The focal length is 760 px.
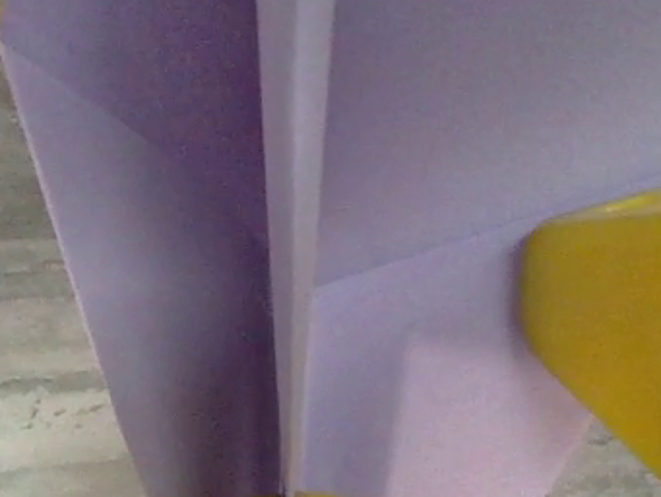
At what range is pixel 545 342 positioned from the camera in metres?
0.09

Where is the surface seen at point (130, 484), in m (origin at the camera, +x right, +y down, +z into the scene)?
(-0.030, 0.035, 0.112)

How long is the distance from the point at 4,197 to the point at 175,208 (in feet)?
0.08

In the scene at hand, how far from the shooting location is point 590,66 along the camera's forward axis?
0.10 metres

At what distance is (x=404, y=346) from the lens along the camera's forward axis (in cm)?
9.9

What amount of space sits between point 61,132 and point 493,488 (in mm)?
79

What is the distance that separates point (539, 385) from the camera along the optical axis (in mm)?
108

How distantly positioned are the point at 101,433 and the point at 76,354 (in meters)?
0.01

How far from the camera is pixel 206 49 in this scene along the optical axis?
9.3cm

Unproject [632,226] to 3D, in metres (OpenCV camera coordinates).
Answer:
(0.030, -0.002, 0.077)

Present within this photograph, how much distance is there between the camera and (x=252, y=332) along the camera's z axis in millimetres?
97

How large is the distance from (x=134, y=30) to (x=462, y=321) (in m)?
0.06

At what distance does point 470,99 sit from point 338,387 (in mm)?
40

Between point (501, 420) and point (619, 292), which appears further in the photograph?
point (501, 420)

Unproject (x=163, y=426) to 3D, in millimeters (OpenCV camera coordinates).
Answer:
(-23, 24, 103)

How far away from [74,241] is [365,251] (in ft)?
0.13

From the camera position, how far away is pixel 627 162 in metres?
0.10

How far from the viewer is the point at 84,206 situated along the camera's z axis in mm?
98

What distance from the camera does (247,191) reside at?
95 millimetres

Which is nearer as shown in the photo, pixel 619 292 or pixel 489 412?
pixel 619 292
